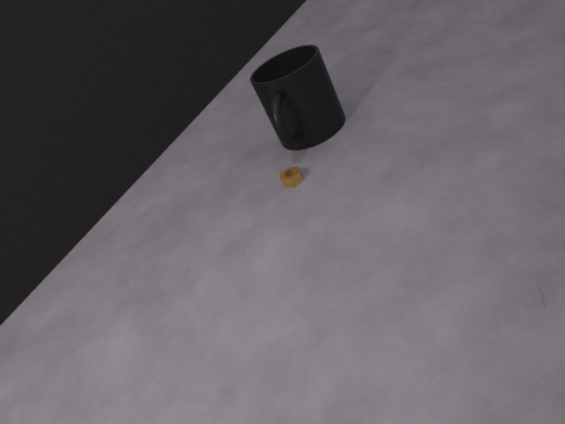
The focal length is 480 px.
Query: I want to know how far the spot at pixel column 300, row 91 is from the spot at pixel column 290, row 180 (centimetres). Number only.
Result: 8.8
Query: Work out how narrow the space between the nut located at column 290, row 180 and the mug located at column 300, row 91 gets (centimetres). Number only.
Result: 2.1
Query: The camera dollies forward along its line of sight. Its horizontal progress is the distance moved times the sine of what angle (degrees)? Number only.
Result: 57
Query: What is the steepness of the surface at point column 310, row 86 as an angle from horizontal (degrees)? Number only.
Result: 90
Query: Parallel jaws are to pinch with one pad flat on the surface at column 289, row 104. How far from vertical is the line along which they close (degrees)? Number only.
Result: 90
